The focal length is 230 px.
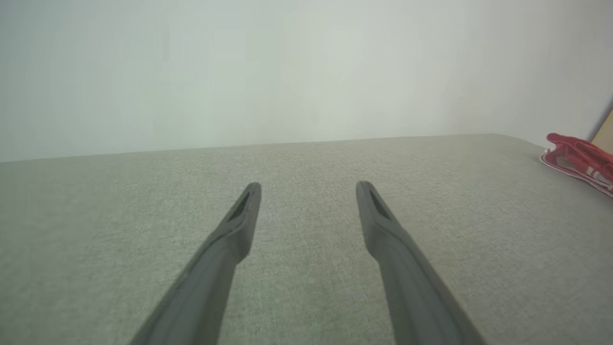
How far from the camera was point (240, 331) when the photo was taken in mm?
120

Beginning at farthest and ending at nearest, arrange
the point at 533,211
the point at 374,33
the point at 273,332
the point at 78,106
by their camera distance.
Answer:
the point at 374,33
the point at 78,106
the point at 533,211
the point at 273,332

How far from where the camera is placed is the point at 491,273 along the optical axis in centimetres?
15.8

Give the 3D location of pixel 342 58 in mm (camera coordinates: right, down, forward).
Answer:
(74, -265, 491)

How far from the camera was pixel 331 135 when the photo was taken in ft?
1.873

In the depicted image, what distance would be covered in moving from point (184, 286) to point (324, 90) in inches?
20.22

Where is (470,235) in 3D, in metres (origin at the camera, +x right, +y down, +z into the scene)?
(0.138, 0.045, 0.193)

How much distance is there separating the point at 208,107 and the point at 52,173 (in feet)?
0.888

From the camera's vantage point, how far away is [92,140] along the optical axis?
1.361ft

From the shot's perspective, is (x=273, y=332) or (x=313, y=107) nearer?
(x=273, y=332)

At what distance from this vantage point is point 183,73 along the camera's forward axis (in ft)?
1.355

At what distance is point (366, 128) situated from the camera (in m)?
0.594

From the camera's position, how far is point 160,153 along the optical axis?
30.0 centimetres

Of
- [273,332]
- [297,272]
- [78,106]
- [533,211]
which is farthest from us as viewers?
[78,106]

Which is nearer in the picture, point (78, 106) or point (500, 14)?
point (78, 106)

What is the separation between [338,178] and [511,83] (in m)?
0.752

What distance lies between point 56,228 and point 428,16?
69.6 cm

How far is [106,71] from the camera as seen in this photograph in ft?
1.226

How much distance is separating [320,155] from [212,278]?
269 mm

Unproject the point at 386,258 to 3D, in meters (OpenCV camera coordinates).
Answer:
(0.026, 0.025, 0.075)

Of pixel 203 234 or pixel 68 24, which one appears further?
pixel 68 24

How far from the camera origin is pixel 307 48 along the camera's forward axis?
0.459 metres

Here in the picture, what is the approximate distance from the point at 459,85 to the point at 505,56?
15.4cm
